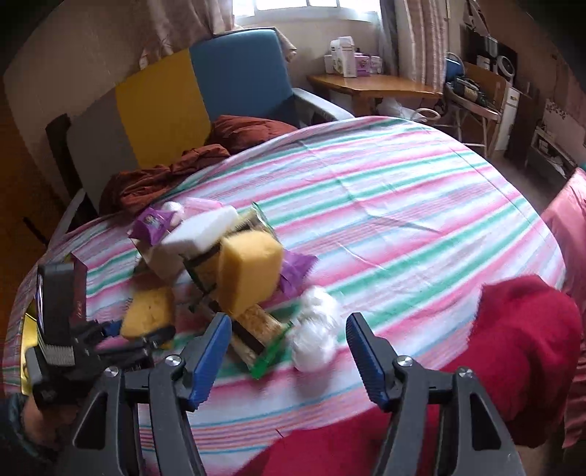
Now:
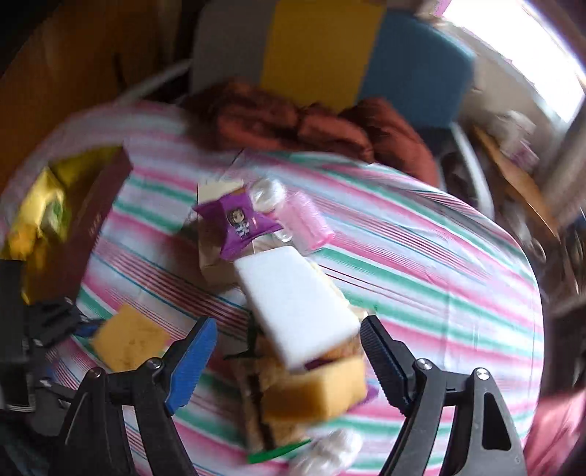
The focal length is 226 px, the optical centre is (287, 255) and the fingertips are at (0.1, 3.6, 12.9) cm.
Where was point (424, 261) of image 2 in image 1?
[302, 176]
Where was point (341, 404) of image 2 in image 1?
[258, 256]
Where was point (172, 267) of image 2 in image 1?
[139, 292]
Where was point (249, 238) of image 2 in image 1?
[164, 229]
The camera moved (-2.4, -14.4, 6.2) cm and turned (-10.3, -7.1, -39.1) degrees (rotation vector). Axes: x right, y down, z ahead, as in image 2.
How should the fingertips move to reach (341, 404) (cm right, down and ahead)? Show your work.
Same point in image 1: (258, 256)
Lens distortion: too large to triangulate
Depth by eye ≈ 12.1 cm
Right of the camera ≈ 3.5 cm
Down from the camera ≈ 9.8 cm
Offset = (right, down, depth) - fingertips = (3.5, 9.8, 12.1) - (0.1, 3.6, 12.9) = (3.4, 6.2, -0.8) cm
Between the fingers? no
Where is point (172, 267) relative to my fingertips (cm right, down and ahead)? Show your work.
Same point in image 1: (139, 292)
Lens distortion: too large to triangulate
Depth by eye ≈ 22.8 cm
Right of the camera ≈ -12.8 cm
Down from the camera ≈ 1.4 cm
Offset = (right, down, depth) - fingertips = (-12.8, 1.4, 22.8) - (0.1, 3.6, 12.9) = (-12.9, -2.2, 9.9) cm
Between the fingers? no
